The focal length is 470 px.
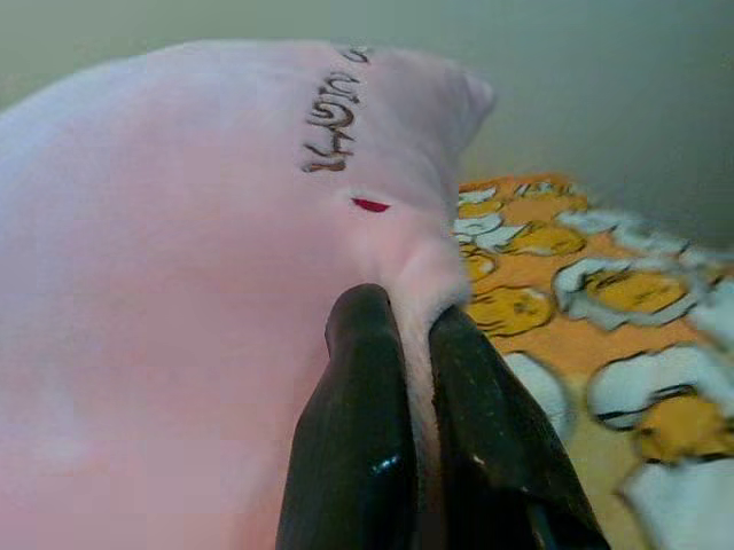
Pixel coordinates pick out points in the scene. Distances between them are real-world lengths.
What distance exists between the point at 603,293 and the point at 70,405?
59.8 centimetres

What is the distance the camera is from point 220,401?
0.329ft

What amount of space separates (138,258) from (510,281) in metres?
0.597

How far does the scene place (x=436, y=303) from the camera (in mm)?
84

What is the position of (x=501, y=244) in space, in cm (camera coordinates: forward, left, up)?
(79.1, -22.7, 4.7)

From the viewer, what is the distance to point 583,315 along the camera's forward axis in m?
0.542

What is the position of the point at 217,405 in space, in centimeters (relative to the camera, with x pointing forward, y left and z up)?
(10.0, 3.2, -2.9)

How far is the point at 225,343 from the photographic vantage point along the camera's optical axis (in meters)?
0.107

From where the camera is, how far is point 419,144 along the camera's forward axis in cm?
18.4

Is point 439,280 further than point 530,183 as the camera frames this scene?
No

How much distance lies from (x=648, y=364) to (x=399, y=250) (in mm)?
426

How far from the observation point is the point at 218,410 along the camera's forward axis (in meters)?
0.099

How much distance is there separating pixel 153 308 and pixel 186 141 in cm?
5.6

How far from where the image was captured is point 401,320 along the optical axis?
0.273 ft

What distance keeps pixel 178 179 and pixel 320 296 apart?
0.184ft

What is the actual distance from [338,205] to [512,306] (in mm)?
498

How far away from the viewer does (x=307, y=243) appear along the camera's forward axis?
0.119m

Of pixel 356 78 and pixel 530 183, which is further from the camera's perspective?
pixel 530 183

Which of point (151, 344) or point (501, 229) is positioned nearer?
point (151, 344)

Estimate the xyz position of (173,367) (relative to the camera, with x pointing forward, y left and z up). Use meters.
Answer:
(0.105, 0.044, -0.021)

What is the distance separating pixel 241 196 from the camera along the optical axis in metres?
0.129

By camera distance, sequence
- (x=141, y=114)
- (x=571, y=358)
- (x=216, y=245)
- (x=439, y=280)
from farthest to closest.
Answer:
(x=571, y=358)
(x=141, y=114)
(x=216, y=245)
(x=439, y=280)

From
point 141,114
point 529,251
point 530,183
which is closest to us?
point 141,114
